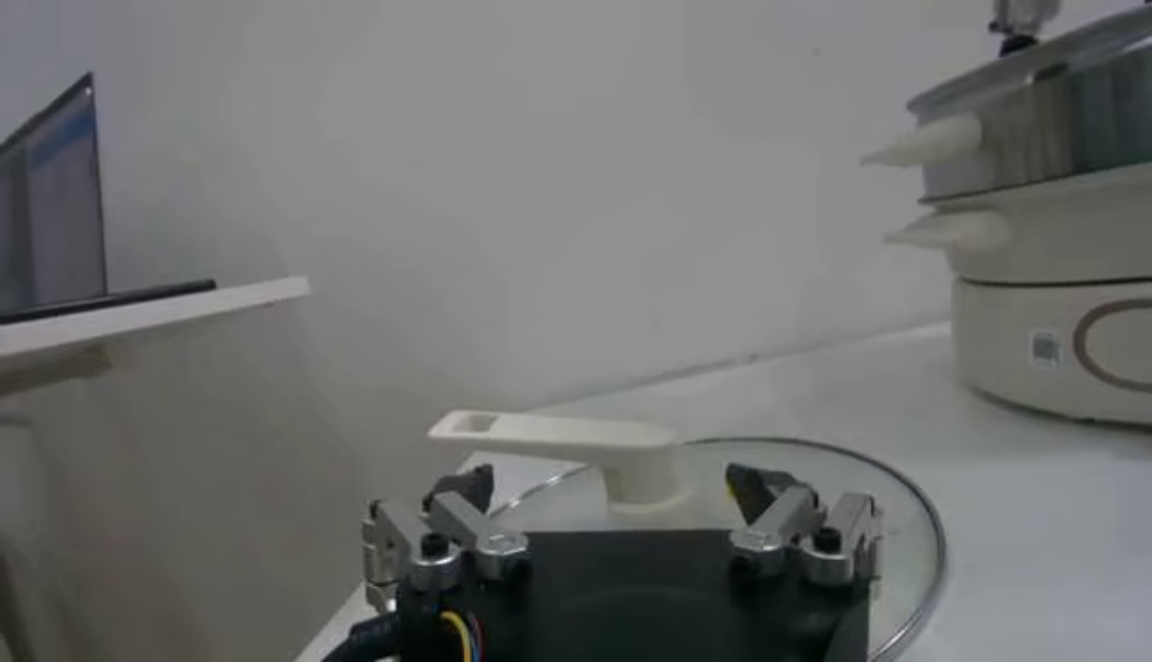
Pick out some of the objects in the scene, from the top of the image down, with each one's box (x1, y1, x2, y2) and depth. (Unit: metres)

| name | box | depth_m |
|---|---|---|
| glass pot lid | [907, 5, 1152, 117] | 0.292 |
| white electric cooker | [866, 7, 1152, 423] | 0.321 |
| laptop | [0, 74, 216, 324] | 0.714 |
| white shelf | [0, 277, 310, 394] | 0.385 |
| glass pot lid | [493, 437, 947, 660] | 0.267 |

